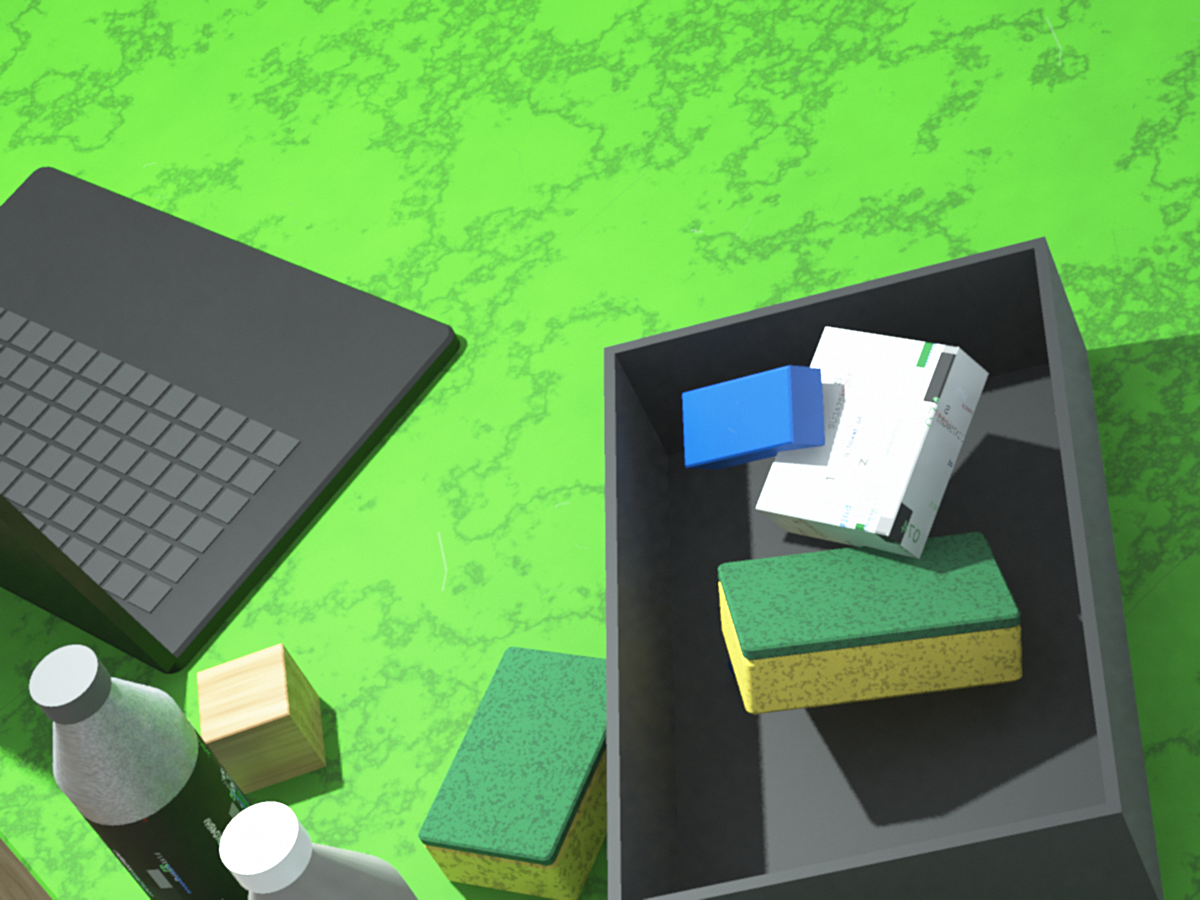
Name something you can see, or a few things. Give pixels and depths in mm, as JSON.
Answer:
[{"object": "block", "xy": [261, 718], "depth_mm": 1460}, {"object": "box", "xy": [877, 442], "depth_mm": 1386}]

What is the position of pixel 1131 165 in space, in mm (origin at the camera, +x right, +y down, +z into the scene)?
(245, -131, 1550)

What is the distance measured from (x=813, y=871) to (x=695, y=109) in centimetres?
52.9

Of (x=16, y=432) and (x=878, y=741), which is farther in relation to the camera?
(x=16, y=432)

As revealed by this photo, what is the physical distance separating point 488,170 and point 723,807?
44.0 centimetres

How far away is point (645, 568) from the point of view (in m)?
1.443

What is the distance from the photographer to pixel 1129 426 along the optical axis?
1450mm

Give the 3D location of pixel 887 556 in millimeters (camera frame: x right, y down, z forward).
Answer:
(119, 44, 1388)

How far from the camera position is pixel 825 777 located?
1383 millimetres

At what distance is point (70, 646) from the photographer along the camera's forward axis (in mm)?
1356

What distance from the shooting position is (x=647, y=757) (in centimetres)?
137.4

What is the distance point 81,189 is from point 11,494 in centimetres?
21.2

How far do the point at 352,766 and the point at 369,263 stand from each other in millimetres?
314

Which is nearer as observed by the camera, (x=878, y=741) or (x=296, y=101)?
(x=878, y=741)

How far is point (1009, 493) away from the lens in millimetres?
1446

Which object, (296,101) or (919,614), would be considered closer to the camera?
(919,614)

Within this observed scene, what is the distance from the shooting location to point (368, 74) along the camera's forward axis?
1.788m

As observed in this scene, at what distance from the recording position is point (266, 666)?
1.478m
